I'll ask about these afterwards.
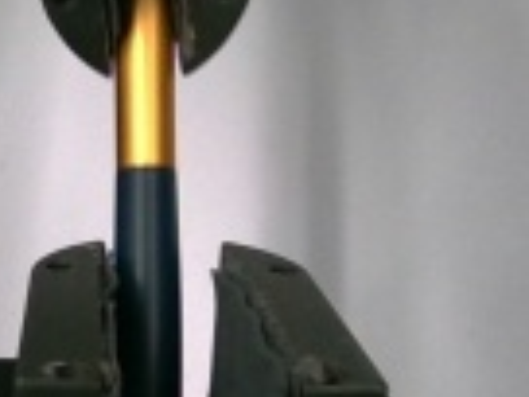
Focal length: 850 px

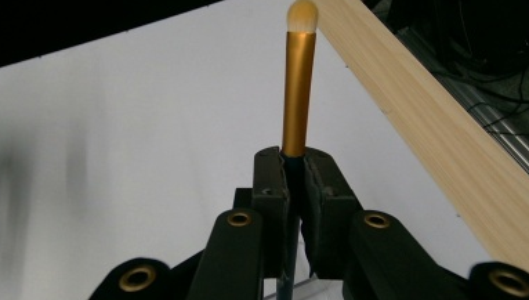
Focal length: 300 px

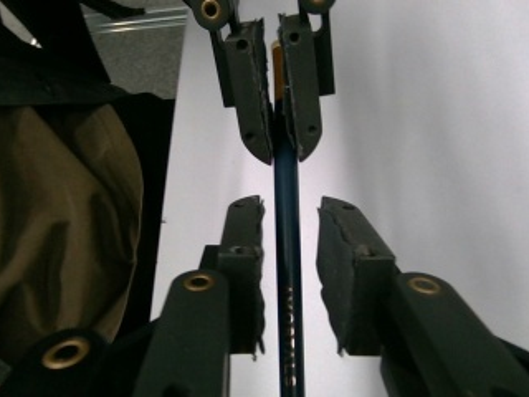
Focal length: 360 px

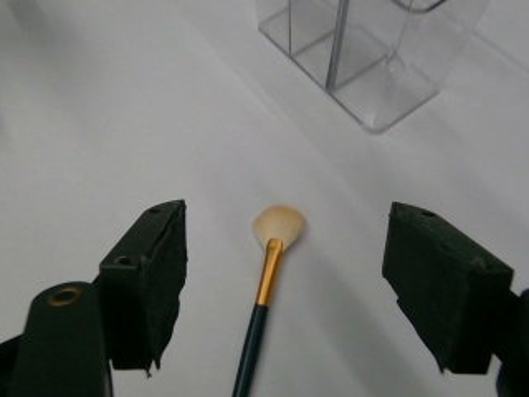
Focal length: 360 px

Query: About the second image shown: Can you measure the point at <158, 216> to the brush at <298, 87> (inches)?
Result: 9.5 inches.
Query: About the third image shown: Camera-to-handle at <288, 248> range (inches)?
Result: 4.1 inches.
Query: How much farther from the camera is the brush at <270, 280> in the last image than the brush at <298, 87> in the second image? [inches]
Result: 3.9 inches.
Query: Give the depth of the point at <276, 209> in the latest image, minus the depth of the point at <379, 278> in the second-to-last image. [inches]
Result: 5.1 inches.
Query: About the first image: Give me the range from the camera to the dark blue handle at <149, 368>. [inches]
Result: 3.5 inches.
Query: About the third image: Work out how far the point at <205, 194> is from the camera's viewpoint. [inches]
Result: 8.8 inches.
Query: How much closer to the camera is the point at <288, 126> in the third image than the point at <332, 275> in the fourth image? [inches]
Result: 3.0 inches.
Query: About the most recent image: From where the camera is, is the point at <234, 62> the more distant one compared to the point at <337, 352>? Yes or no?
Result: Yes.
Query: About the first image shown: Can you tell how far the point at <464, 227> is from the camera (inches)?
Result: 8.0 inches.
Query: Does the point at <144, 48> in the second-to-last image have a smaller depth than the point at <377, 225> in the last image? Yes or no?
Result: No.
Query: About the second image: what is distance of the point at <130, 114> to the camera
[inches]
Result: 13.8 inches.
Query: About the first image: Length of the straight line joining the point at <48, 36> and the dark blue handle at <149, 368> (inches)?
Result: 5.8 inches.
